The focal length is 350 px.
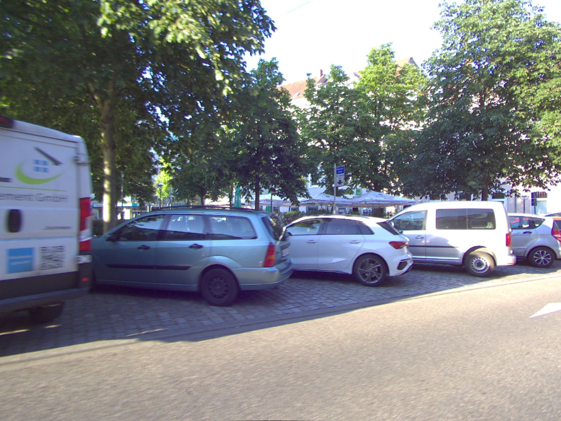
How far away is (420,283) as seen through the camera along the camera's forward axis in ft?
24.2

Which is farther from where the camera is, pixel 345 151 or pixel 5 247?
pixel 345 151

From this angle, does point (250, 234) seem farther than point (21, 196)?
Yes

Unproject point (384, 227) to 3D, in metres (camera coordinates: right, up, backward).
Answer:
(2.17, -0.34, -7.24)

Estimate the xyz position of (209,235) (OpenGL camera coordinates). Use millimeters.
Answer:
(-1114, -380, -5413)

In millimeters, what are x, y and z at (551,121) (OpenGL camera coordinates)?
(10076, 3163, -13103)

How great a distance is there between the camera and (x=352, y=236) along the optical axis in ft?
23.7

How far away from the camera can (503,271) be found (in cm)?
888

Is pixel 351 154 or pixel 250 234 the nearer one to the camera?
pixel 250 234

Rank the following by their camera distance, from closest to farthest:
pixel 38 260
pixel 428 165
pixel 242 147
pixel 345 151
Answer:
pixel 38 260, pixel 428 165, pixel 242 147, pixel 345 151

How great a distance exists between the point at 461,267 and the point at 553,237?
11.5 ft

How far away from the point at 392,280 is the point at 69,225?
20.1 ft

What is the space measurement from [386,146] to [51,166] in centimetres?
1612

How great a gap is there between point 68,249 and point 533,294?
25.5ft

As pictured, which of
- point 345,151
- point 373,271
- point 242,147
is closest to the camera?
point 373,271

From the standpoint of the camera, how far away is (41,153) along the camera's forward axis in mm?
3633

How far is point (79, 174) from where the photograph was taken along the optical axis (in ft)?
12.9

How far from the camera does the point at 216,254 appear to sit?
533cm

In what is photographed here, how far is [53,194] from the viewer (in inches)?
146

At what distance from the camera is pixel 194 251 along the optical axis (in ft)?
17.6

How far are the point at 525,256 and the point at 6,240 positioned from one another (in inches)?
500

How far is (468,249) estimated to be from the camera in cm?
869

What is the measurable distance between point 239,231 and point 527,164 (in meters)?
16.9
